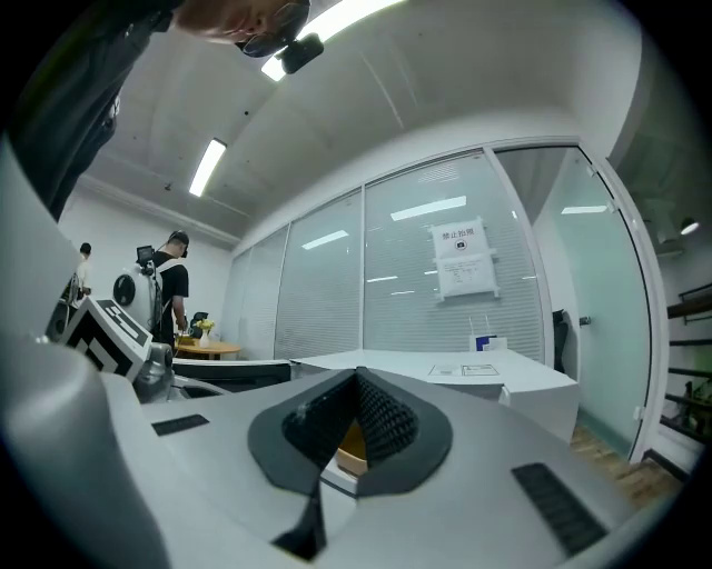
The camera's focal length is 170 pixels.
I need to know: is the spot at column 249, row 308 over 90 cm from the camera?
Yes
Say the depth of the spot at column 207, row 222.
I'd estimate 274.3 cm.
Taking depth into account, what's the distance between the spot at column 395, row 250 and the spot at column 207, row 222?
Roughly 395.9 cm in a straight line.
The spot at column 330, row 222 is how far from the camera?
156.4 cm.
